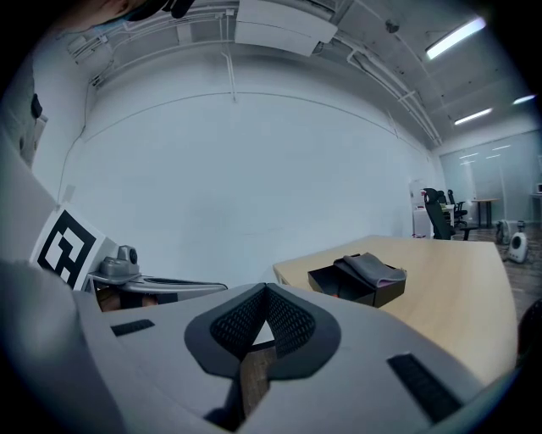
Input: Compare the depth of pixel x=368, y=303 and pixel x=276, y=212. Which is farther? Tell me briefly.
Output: My answer is pixel x=276, y=212.
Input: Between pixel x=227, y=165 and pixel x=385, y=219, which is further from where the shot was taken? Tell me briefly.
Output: Farther: pixel x=385, y=219
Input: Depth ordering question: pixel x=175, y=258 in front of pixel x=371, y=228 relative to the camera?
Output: yes
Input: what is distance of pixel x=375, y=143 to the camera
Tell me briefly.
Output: Roughly 47.2 inches from the viewpoint.
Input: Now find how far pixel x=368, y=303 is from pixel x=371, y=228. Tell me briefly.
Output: Somewhere around 43.2 inches.
